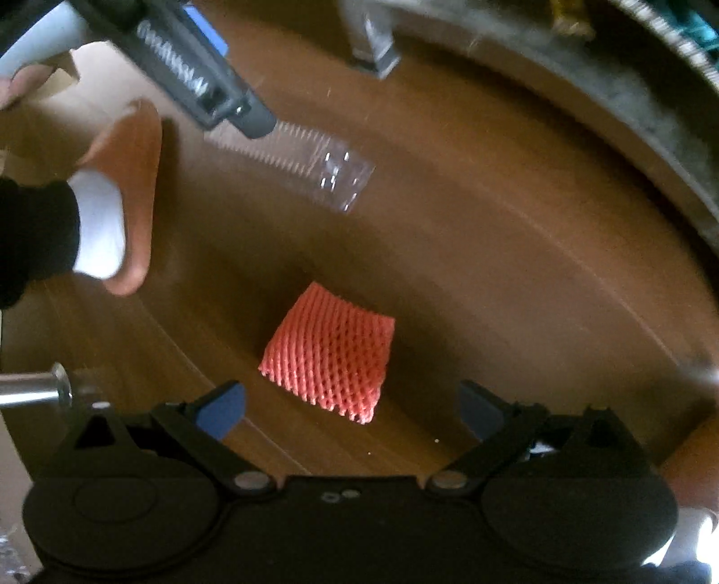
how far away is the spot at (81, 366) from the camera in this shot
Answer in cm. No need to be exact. 35 centimeters.
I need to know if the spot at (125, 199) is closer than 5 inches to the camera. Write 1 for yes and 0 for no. 0
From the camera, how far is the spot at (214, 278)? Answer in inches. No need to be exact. 12 inches.
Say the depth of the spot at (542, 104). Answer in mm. 247 millimeters.
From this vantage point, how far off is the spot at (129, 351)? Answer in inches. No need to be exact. 13 inches.
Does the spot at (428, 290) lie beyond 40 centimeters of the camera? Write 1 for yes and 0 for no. 0
